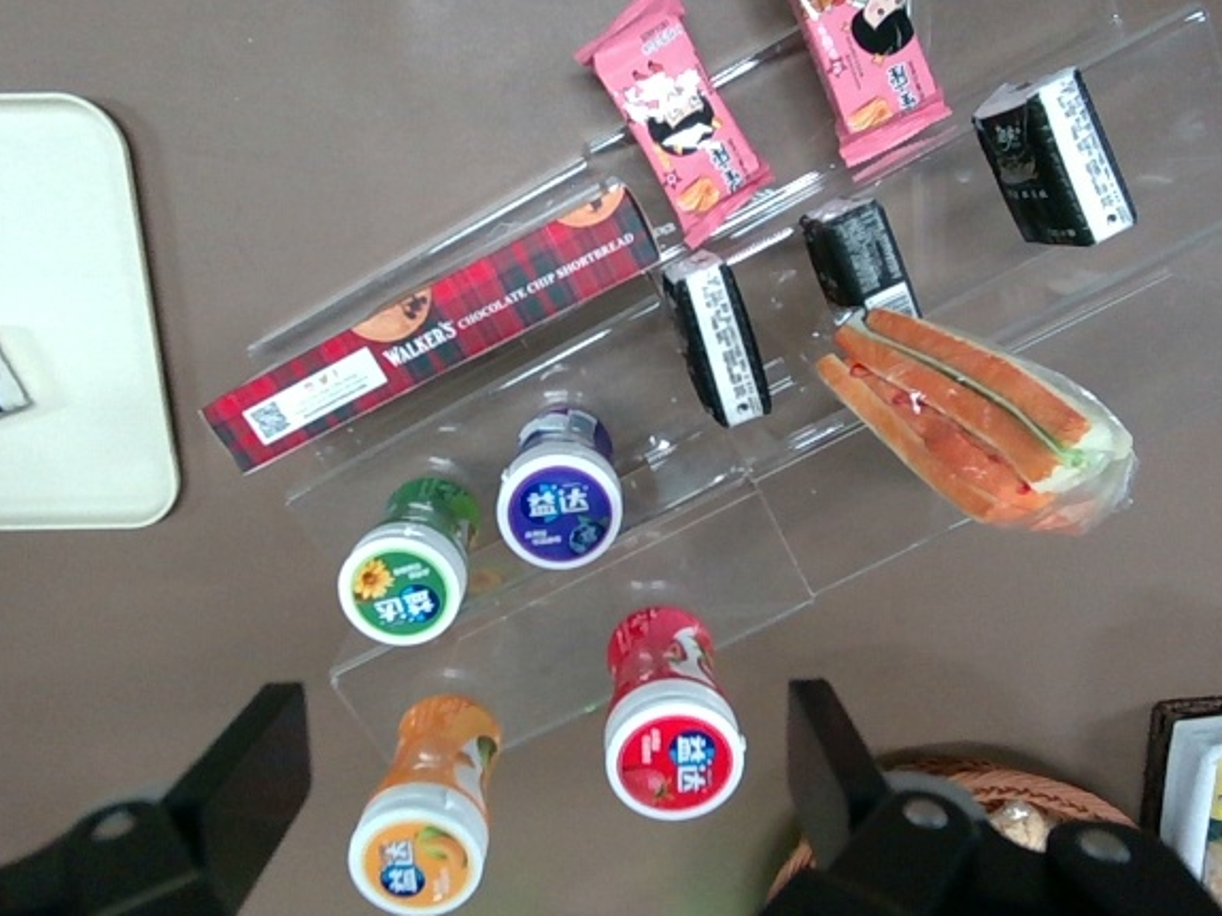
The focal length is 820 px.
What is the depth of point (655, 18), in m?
0.404
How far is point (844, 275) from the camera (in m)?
0.362
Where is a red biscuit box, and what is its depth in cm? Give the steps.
Location: (428, 332)
Edges: (226, 445), (644, 218)
Apparent size = sqrt((644 - 226)^2 + (445 - 218)^2) = 476 px
True size ≈ 23.7 cm
Depth = focal length * true size / apparent size = 820 * 23.7 / 476 = 40.8 cm
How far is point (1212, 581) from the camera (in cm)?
55.5
